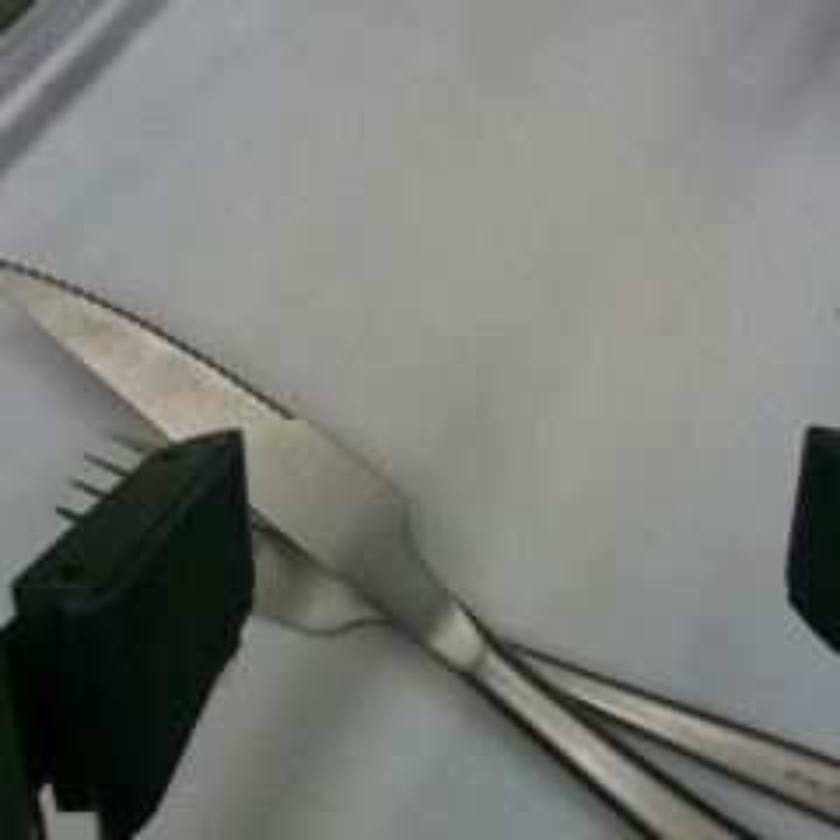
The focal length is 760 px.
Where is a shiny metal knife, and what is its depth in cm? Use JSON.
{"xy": [320, 495], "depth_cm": 15.1}
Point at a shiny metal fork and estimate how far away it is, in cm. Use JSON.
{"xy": [309, 603], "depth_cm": 15.9}
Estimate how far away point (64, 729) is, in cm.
6.5
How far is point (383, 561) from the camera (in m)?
0.151
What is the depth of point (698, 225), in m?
0.195
